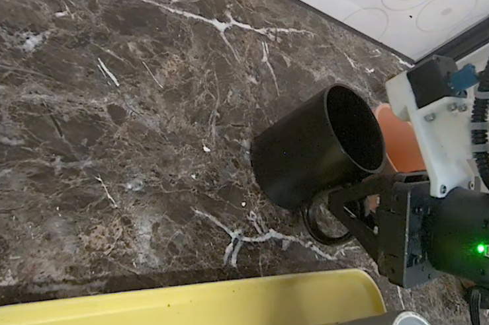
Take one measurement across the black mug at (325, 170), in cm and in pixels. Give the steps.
Physical span ≈ 11.8 cm
Opposite edges: (276, 205), (381, 131)
Span in pixels = √((381 − 276)² + (205 − 131)²) = 128 px
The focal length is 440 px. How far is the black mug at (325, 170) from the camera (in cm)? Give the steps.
Depth = focal length × physical span / span in pixels = 440 × 11.8 / 128 = 40.6 cm
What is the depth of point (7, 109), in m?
0.29
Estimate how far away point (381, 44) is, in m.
0.77
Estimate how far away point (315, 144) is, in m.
0.37
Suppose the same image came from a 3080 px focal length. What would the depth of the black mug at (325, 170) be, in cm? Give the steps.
Depth = focal length × physical span / span in pixels = 3080 × 11.8 / 128 = 283.9 cm
